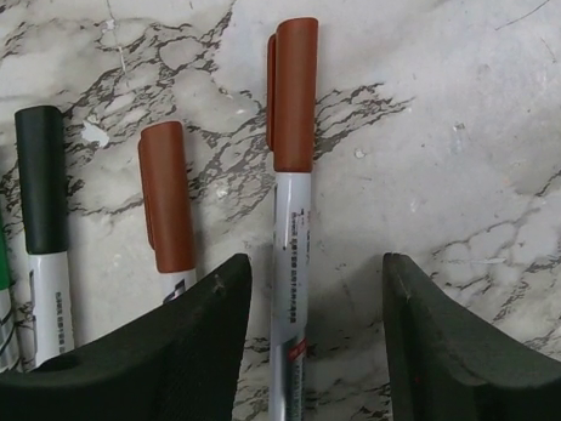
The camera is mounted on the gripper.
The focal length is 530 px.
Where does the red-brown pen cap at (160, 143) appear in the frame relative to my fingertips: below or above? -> above
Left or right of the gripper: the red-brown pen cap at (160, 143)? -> left
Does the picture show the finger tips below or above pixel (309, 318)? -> above
